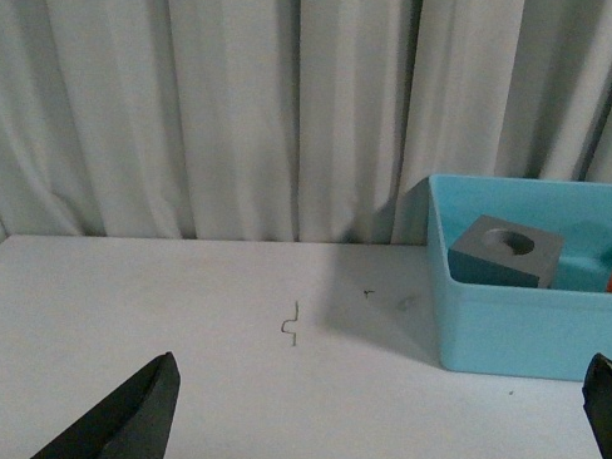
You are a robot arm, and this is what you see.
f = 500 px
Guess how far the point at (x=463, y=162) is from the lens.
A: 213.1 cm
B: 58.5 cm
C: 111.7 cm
B
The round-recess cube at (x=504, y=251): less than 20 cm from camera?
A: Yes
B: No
B
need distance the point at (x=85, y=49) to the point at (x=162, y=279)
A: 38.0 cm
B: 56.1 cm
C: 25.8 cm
C
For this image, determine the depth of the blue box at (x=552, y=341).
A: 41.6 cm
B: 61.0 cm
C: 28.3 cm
A
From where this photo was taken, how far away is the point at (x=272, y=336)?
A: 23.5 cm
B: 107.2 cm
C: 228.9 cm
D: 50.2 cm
D
